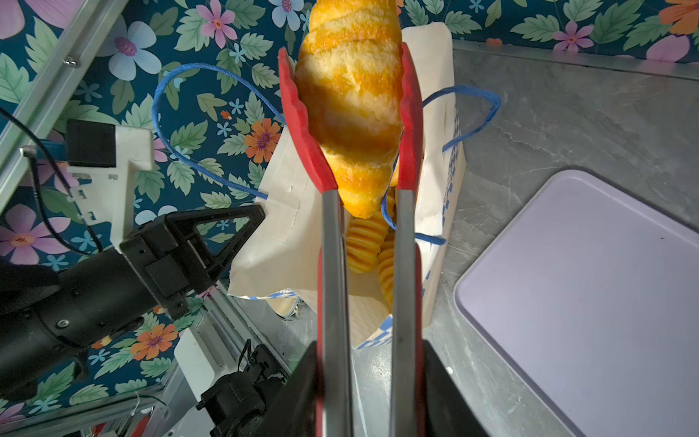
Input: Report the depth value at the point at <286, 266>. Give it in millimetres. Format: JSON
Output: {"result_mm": 291}
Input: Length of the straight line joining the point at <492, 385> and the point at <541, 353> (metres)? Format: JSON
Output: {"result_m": 0.080}
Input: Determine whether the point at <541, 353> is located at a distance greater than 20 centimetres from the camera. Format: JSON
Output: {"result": true}
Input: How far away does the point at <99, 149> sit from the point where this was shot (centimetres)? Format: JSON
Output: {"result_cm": 19.1}
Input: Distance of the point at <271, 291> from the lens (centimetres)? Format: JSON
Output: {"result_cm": 27.2}
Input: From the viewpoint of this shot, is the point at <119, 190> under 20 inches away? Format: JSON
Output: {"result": true}
